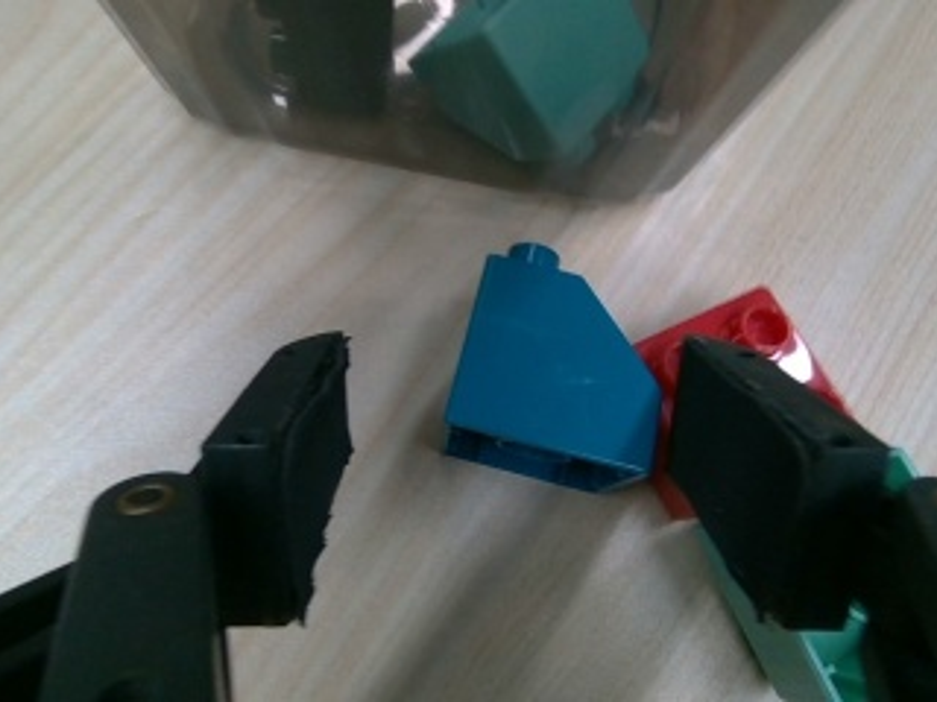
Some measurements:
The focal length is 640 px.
depth from camera for the teal brick near (815, 653)
Give it in inches. A rough figure will do. Tell me briefly. 3 inches, roughly.
Does a 2.2 inches opening suffice to grasp the blue sloped brick near (554, 370) across its width? (yes/no) Yes
If I'm looking through this camera, how far away is the red brick near (748, 329)? Give it in inches. A rough figure will do. Tell me briefly. 4 inches, roughly.
How far is it from the teal brick near (815, 653) over to the blue sloped brick near (554, 370)? Give it in inches. A rough figure will do. Tell me briefly. Roughly 2 inches.
distance camera the blue sloped brick near (554, 370)
Give it in inches. A rough figure will do. Tell me briefly. That's 4 inches.
